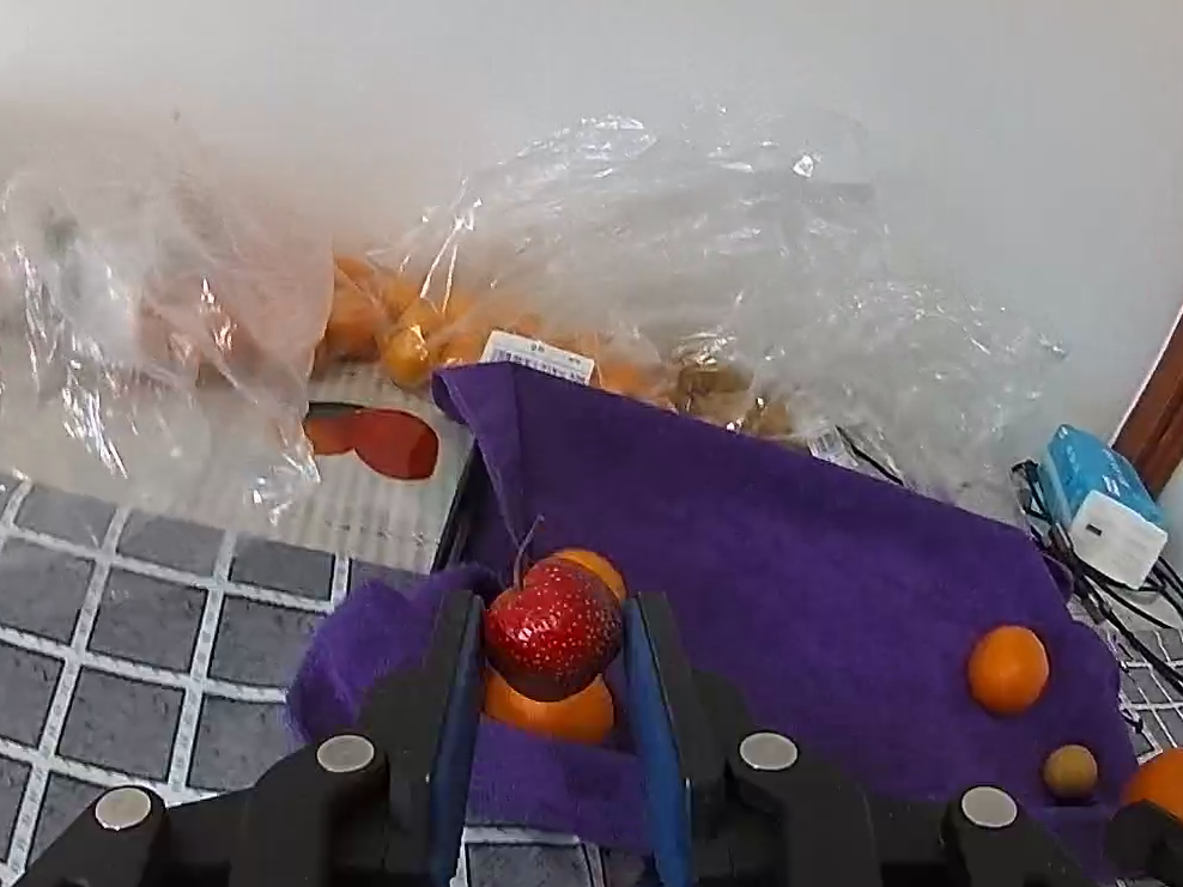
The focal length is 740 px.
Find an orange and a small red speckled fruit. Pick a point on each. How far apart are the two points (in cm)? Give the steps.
Orange: pixel (1006, 661), depth ≈ 27.9 cm
Small red speckled fruit: pixel (553, 633), depth ≈ 10.9 cm
Gap in the image plane ≈ 22.1 cm
Depth gap = 27.9 - 10.9 = 17.0 cm
Distance = sqrt(gap in the image plane^2 + depth gap^2) = sqrt(22.1^2 + 17.0^2) = 27.9 cm
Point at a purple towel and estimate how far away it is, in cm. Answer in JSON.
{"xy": [847, 596], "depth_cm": 33.5}
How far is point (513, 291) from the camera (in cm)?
39.4
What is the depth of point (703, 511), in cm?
35.6
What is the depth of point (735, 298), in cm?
43.5
